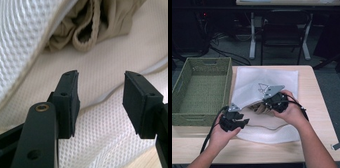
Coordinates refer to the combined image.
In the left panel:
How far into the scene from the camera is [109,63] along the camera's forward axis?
0.218m

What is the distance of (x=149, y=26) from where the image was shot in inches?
9.87

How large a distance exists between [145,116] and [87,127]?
107 millimetres

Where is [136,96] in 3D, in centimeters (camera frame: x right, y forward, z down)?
(2.9, 8.7, 0.7)

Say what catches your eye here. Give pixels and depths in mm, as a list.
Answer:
- beige garment (93, 22): 197 mm

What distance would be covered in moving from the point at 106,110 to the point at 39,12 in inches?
4.96

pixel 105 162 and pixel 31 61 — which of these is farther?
pixel 105 162

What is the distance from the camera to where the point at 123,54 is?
0.225 meters

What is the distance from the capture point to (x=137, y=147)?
17.2 cm

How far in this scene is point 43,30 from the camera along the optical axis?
4.39 inches

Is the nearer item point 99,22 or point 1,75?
point 1,75

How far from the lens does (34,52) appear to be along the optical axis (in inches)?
4.54

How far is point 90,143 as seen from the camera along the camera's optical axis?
6.69 inches

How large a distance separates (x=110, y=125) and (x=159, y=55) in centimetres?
13.0

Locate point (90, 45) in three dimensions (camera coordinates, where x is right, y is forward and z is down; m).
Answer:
(0.009, 0.210, -0.052)

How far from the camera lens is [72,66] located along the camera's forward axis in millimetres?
212

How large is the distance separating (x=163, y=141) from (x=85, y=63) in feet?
0.516

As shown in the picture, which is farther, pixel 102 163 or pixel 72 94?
pixel 102 163
